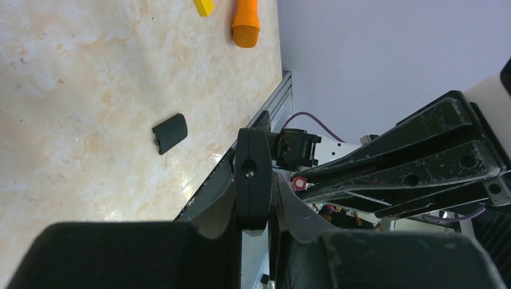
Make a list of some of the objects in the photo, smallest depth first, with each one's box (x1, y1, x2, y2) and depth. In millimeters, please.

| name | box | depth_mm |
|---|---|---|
| black plastic part | [234, 128, 273, 231] | 94 |
| black plastic part | [152, 114, 188, 155] | 348 |
| orange plastic object | [232, 0, 260, 48] | 445 |

